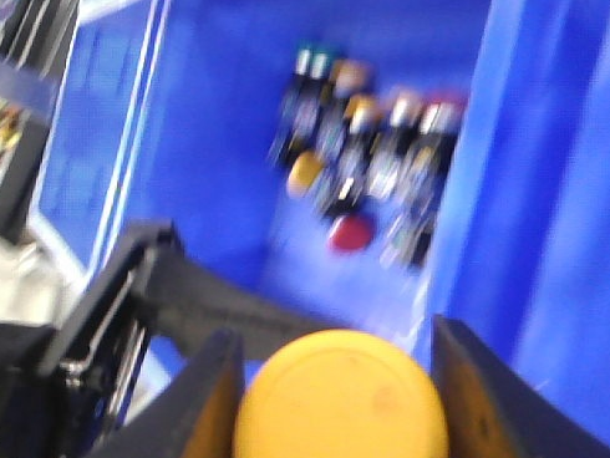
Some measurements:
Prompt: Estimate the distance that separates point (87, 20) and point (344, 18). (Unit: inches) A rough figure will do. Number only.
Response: 19

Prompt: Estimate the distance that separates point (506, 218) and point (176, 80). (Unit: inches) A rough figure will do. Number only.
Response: 16

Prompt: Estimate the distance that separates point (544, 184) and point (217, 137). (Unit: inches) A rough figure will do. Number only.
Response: 17

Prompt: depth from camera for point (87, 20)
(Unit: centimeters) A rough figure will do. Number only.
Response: 85

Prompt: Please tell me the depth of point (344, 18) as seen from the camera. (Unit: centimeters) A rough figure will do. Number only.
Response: 51

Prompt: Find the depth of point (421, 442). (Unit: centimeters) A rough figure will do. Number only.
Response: 9

